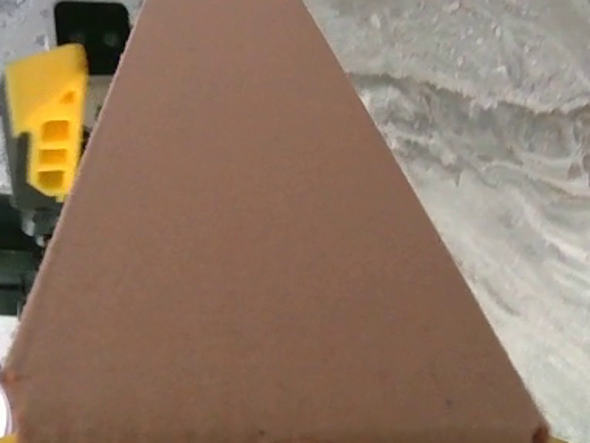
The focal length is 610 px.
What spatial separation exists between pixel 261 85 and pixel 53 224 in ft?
0.630

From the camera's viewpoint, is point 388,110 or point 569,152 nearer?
point 569,152

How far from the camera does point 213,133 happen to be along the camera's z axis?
92 mm

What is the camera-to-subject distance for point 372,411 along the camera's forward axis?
0.056m

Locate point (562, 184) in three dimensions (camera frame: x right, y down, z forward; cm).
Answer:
(12.7, -1.8, 29.6)

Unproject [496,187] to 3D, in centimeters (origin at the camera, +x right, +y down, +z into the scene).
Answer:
(11.3, -1.9, 34.8)

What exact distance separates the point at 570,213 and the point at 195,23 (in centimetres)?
23.5

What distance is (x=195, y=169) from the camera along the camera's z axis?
0.085m

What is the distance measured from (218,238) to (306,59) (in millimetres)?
58

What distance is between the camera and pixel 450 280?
0.071 meters

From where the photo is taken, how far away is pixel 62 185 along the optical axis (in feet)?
0.825

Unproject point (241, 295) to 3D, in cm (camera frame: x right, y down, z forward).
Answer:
(-0.6, 0.8, 6.6)

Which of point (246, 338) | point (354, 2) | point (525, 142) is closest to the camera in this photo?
point (246, 338)

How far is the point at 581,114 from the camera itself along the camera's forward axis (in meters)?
0.266

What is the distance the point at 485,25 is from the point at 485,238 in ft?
0.455

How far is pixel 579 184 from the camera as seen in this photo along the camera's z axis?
0.937 ft

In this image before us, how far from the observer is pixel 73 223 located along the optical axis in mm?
72

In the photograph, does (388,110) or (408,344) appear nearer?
(408,344)

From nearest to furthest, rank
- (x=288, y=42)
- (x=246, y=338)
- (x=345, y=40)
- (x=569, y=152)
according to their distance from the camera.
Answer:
(x=246, y=338) < (x=288, y=42) < (x=569, y=152) < (x=345, y=40)

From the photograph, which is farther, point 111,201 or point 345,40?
point 345,40

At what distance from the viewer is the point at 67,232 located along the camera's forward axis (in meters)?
0.071

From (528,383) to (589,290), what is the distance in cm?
12.3
